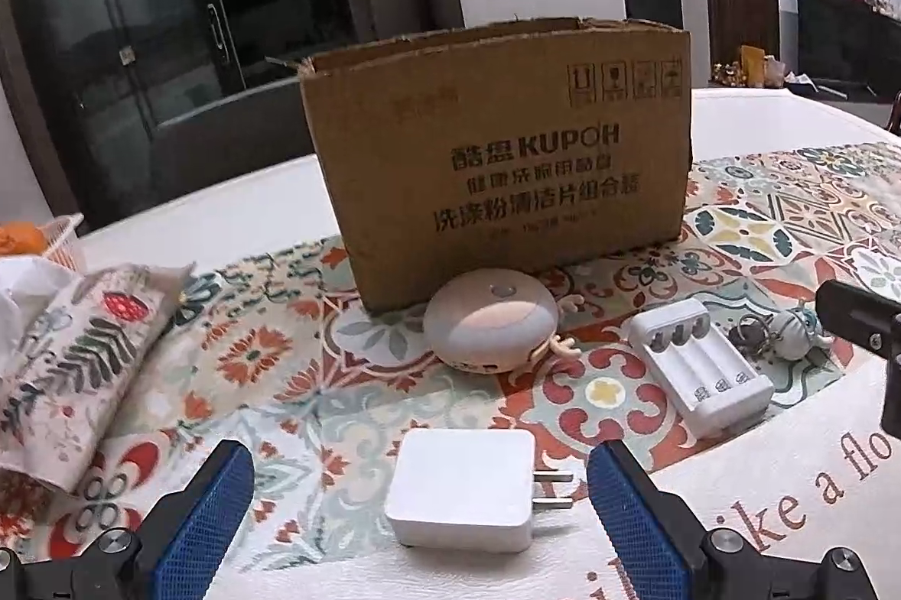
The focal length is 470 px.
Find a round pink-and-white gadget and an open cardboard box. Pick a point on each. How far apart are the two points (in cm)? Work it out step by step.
Round pink-and-white gadget: at (491, 321), depth ≈ 22.4 cm
Open cardboard box: at (502, 159), depth ≈ 24.3 cm
Difference across the image ≈ 8.9 cm
Depth difference = 24.3 - 22.4 = 1.9 cm
Total distance = sqrt(difference across the image^2 + depth difference^2) = sqrt(8.9^2 + 1.9^2) = 9.1 cm
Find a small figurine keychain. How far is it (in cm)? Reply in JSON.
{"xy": [785, 331], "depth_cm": 18.6}
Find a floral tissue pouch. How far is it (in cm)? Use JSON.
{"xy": [59, 358], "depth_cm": 22.7}
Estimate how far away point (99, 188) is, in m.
1.419
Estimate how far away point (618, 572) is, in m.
0.143
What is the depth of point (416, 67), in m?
0.206
